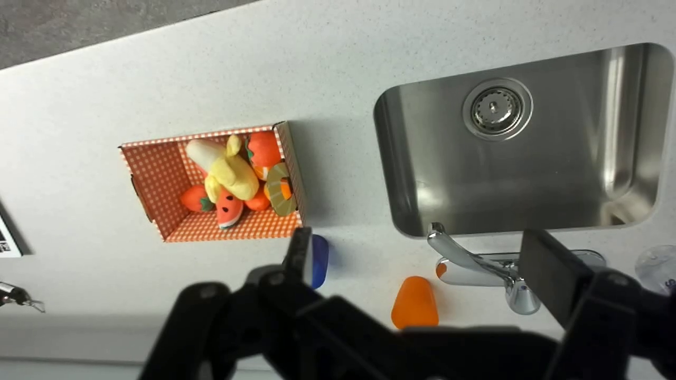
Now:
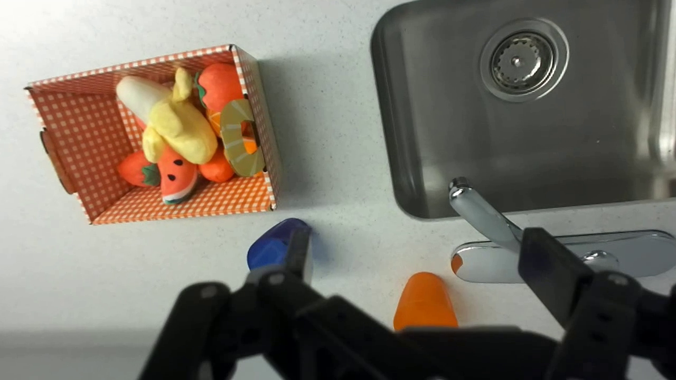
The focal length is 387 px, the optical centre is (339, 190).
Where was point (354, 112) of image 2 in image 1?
[361, 159]
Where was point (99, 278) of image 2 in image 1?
[159, 275]
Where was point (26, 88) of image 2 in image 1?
[119, 147]
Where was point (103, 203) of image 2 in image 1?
[171, 226]
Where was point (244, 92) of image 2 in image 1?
[282, 156]
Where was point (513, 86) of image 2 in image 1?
[489, 127]
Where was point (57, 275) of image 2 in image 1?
[125, 272]
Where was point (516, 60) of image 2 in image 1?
[492, 107]
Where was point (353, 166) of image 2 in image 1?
[360, 198]
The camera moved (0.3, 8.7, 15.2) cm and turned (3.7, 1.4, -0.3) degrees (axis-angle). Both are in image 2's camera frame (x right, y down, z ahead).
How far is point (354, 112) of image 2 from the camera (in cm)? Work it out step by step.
Match in image 1: (361, 159)
Lens distortion: small
Without the rotation = (361, 159) rotated by (-3.7, -1.4, 0.3) degrees = (352, 184)
Parallax in y = 184 − 112 = 72 px
Pixels from centre = 184 − 190 = -6 px
Depth = (focal length × move down − pixels from centre × move ahead) / parallax = (387 × 8.7 − (-6) × 15.2) / 72 = (3366.9 − (-91.2)) / 72 = 3458.1 / 72 = 48.0 cm
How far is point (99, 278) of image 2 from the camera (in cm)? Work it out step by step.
Match in image 1: (159, 275)
Lens distortion: small
Without the rotation = (159, 275) rotated by (-3.7, -1.4, 0.3) degrees = (144, 302)
Parallax in x = 144 − 99 = 45 px
Pixels from centre = 144 − 339 = -195 px
Depth = (focal length × move right − pixels from centre × move ahead) / parallax = (387 × 0.3 − (-195) × 15.2) / 45 = (116.1 − (-2964)) / 45 = 3080.1 / 45 = 68.4 cm
